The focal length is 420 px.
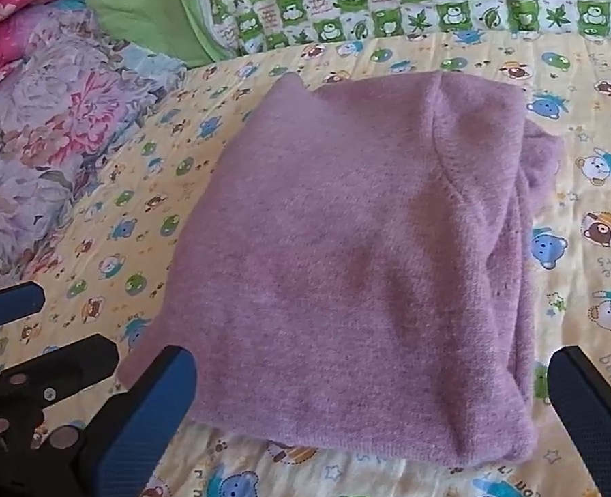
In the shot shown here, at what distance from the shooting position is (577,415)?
0.08 m

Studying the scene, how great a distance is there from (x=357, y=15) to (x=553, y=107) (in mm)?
265

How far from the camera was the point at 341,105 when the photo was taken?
327mm

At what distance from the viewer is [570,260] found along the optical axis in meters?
0.23

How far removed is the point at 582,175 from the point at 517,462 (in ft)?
0.68

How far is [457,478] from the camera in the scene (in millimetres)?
166

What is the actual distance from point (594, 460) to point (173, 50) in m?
0.69

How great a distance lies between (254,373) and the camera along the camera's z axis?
0.619ft

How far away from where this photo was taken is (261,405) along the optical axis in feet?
0.60

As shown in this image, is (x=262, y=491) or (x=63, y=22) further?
(x=63, y=22)

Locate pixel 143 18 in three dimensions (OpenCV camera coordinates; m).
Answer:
(-0.273, -0.358, 0.564)

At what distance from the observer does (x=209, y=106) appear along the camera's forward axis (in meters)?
0.50

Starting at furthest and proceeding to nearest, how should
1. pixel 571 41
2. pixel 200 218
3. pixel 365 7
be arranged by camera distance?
pixel 365 7
pixel 571 41
pixel 200 218

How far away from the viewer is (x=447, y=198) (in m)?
0.20

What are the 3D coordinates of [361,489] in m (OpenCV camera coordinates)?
(0.023, 0.116, 0.177)

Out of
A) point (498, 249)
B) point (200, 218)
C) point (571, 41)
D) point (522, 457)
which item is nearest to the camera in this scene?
point (522, 457)

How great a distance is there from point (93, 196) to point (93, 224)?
0.219 ft

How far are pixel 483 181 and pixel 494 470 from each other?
5.66 inches

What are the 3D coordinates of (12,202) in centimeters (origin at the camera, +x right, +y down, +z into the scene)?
(-38.7, -5.3, 44.8)

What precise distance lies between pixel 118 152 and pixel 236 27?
234mm

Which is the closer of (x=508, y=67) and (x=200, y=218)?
(x=200, y=218)

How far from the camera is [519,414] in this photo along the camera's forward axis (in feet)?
0.45

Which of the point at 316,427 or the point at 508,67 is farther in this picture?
the point at 508,67
